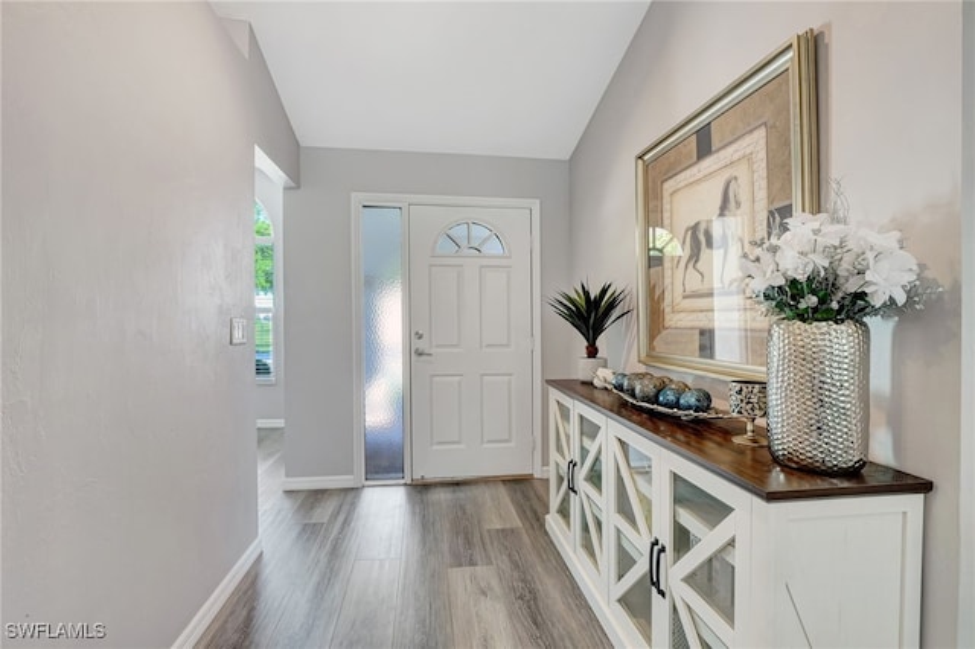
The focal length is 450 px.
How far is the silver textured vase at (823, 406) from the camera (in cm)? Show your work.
Edges: (820, 321), (818, 473)
True span: about 32.5 cm
Span in pixels = sqrt((820 - 818)^2 + (473 - 321)^2) = 152 px
Depth = focal length * true span / span in pixels = 450 * 32.5 / 152 = 96.2 cm
